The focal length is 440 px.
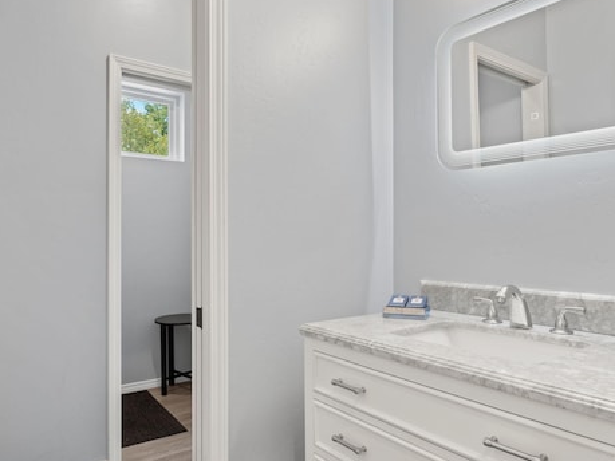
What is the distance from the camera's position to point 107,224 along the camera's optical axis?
2319 mm

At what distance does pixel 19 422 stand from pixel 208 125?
1751 mm

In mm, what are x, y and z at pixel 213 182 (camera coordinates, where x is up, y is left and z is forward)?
(147, 292, 1395)

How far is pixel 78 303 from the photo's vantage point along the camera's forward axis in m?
2.25

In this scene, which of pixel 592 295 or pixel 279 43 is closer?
pixel 592 295

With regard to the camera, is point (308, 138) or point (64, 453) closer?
point (308, 138)

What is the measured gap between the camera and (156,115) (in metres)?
3.76

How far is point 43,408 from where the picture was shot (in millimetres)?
2144

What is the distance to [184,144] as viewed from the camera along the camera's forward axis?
380 centimetres

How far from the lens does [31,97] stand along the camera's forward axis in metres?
2.14

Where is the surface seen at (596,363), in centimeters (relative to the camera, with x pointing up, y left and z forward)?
(-28, -60, 89)

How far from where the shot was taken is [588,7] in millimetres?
1277

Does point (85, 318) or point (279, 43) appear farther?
point (85, 318)

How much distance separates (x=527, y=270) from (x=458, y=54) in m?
0.82

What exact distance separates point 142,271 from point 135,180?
73 cm

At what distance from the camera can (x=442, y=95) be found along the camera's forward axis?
166 centimetres

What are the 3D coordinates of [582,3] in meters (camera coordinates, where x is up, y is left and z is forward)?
(0.66, -0.80, 1.29)

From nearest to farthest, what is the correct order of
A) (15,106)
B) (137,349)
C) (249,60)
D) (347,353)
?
(347,353), (249,60), (15,106), (137,349)

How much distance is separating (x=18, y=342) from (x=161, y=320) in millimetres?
1344

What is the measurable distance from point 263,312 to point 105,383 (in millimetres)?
1333

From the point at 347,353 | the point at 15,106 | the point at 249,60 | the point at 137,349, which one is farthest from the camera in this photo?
the point at 137,349

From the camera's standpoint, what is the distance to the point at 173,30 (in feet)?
8.65

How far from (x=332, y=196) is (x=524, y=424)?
1067 mm
